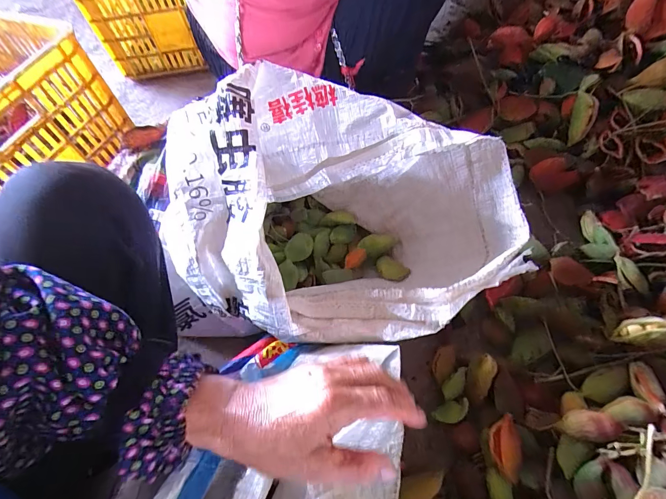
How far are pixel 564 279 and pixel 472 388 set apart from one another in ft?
0.787

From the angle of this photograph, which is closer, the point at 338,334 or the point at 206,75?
the point at 338,334

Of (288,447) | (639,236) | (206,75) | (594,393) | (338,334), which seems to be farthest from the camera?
(206,75)

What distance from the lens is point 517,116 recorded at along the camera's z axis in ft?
2.390

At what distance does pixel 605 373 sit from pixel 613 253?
0.759 ft

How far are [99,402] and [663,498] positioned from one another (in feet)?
1.700

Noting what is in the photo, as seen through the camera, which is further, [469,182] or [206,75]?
[206,75]

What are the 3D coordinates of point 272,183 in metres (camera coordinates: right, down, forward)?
(-0.091, -0.100, 0.521)

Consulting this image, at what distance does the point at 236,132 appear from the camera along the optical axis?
1.283 ft

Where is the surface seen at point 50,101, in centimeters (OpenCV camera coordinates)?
(-52.0, -27.3, 63.2)

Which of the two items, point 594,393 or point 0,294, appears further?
point 594,393

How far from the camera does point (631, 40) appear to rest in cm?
68.2

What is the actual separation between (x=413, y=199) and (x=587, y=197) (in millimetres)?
381

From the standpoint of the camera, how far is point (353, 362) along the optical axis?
26.0cm

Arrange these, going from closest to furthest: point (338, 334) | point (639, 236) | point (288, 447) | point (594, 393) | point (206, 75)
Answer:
point (288, 447) < point (338, 334) < point (594, 393) < point (639, 236) < point (206, 75)

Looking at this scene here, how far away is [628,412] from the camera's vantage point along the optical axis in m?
0.401

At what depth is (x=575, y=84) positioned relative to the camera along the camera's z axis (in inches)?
27.50

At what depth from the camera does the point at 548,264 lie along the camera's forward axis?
23.33 inches

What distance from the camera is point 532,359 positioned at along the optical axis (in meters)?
0.529

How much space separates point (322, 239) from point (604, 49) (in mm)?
676

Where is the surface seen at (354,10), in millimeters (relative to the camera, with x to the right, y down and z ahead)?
(36, -404, 582)

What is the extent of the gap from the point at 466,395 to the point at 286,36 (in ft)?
2.159

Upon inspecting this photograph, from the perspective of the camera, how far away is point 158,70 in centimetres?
113.0
